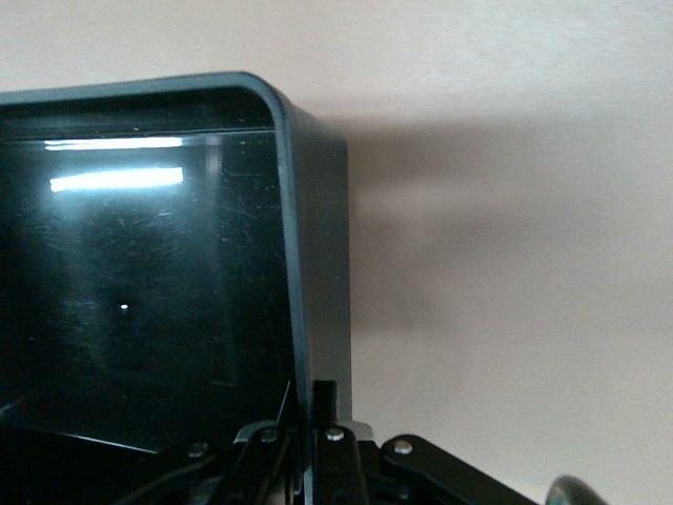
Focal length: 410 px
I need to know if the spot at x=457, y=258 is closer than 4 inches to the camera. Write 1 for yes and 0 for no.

0

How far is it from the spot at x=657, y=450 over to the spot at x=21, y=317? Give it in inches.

17.4 inches or so.

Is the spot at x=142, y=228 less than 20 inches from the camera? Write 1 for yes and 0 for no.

1

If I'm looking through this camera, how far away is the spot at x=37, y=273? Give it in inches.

11.2 inches from the camera.

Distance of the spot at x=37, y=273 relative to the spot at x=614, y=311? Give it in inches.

Best guess: 14.8 inches.

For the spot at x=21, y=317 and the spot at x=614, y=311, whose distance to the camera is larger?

Probably the spot at x=21, y=317.

